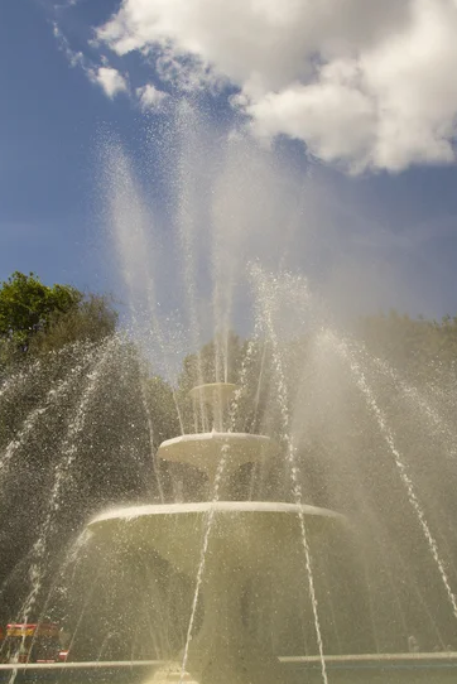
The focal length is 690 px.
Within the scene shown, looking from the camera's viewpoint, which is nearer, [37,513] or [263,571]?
[263,571]

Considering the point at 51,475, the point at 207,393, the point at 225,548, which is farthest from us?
the point at 51,475

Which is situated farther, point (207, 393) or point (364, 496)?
point (364, 496)

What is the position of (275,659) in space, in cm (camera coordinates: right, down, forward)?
(51, 342, 738)

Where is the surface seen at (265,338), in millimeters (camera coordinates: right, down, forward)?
(998, -81, 18453)

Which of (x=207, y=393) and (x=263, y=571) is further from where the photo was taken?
(x=207, y=393)

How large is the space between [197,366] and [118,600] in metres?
6.98

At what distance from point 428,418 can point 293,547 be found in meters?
8.87

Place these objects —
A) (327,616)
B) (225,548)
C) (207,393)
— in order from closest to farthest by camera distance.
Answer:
(225,548)
(207,393)
(327,616)

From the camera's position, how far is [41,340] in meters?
19.3

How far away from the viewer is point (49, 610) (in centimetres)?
1412

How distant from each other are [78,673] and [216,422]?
492 centimetres

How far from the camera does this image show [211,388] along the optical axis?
35.1 feet

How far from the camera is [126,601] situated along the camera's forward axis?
13997mm

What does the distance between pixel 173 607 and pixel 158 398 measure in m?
5.65

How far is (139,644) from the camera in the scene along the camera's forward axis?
1364cm

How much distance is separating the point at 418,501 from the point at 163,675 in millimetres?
8569

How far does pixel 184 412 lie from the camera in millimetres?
18192

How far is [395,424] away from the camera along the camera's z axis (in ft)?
50.9

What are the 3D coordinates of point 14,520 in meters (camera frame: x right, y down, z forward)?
(-4.72, 3.94, 15.08)

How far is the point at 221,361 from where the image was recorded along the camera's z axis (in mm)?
18074

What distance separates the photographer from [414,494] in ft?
47.8

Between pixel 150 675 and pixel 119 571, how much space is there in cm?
551
